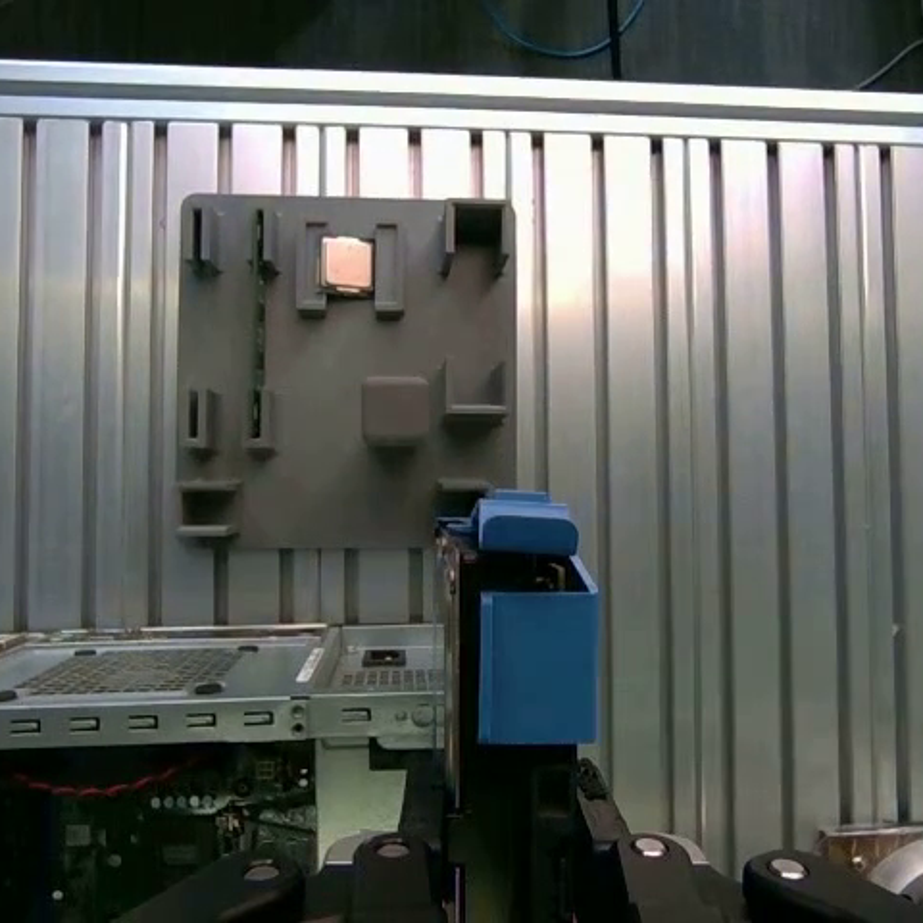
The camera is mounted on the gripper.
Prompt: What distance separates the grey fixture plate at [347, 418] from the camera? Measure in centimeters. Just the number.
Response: 46.4

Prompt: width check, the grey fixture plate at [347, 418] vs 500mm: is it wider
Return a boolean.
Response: false

